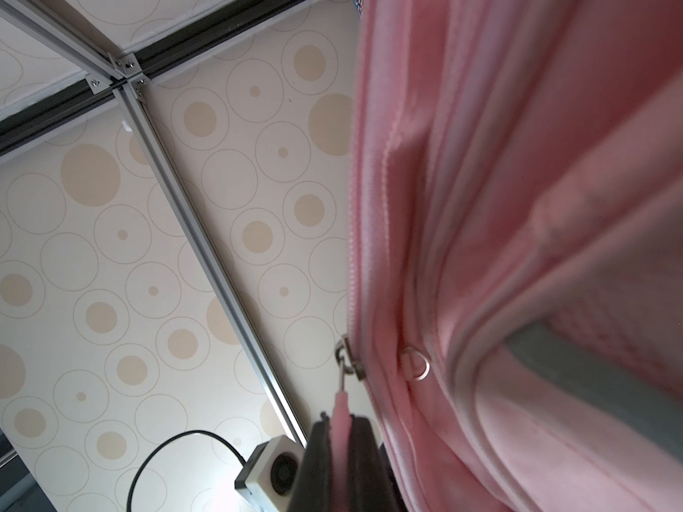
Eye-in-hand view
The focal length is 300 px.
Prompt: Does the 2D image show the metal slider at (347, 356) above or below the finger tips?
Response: above

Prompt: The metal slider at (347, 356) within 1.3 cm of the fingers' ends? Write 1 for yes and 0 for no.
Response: 0

